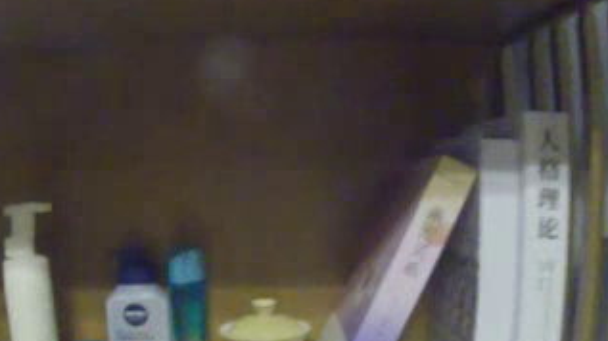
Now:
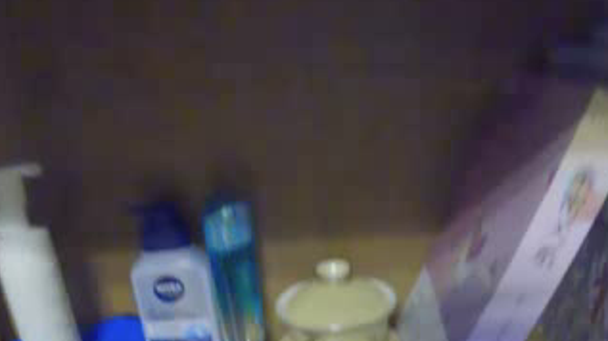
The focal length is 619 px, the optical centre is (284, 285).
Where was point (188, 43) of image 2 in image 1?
[170, 129]
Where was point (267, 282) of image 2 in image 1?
[212, 315]
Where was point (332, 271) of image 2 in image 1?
[264, 304]
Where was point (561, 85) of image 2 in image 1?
[426, 160]
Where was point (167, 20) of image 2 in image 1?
[156, 111]
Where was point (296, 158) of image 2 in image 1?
[239, 220]
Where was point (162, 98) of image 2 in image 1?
[145, 169]
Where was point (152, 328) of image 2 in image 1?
out of view
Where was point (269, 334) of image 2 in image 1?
out of view
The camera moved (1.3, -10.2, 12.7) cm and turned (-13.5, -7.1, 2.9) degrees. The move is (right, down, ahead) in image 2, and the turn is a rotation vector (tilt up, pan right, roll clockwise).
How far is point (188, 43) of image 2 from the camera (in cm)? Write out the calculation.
Same point in image 1: (170, 129)
Lens distortion: too large to triangulate
Depth by eye ≈ 39.9 cm
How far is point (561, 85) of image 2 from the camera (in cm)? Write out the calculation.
Same point in image 1: (426, 160)
Lens distortion: too large to triangulate
Depth by eye ≈ 28.9 cm
